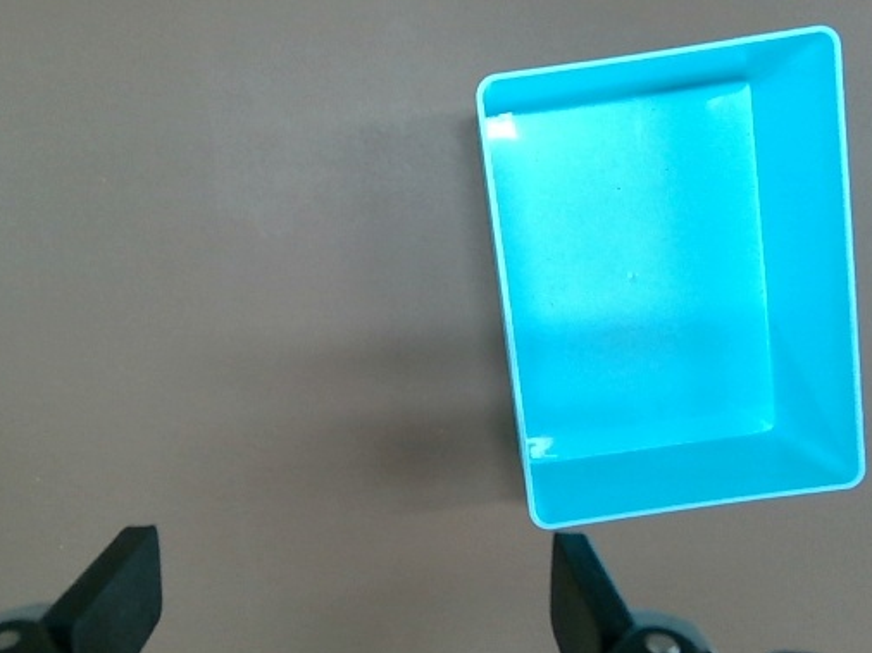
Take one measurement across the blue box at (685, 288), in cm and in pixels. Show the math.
True span ~ 31.9 cm
Edges: (655, 53), (713, 504)
Span in pixels = sqrt((713 - 655)**2 + (504 - 53)**2) = 455 px
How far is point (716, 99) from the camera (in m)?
0.531
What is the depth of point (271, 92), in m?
0.536
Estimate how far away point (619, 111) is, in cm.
53.3
